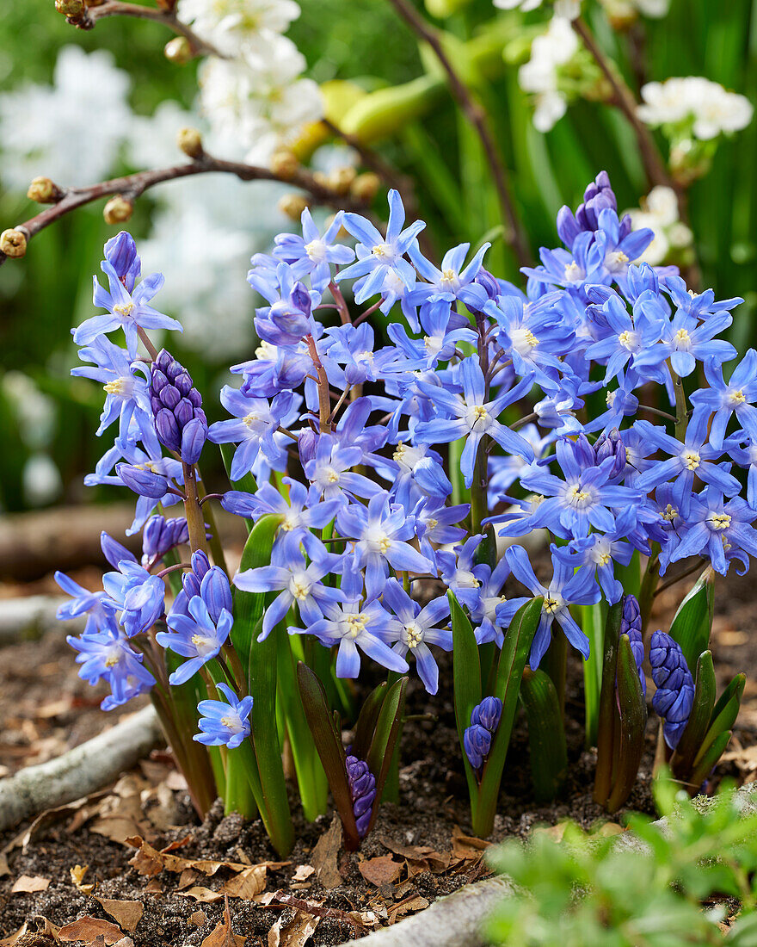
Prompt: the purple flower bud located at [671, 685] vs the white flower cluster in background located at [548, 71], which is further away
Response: Of the pair the purple flower bud located at [671, 685] and the white flower cluster in background located at [548, 71], the one farther out is the white flower cluster in background.

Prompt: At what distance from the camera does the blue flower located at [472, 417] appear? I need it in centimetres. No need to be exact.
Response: The estimated depth of the blue flower located at [472, 417] from the camera is 37 cm.

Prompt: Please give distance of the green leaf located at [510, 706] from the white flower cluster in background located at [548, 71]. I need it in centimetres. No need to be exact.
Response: The distance of the green leaf located at [510, 706] from the white flower cluster in background located at [548, 71] is about 34 cm.

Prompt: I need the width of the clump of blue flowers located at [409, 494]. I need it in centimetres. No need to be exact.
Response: To fit around the clump of blue flowers located at [409, 494], the fingers should spread 22 cm.

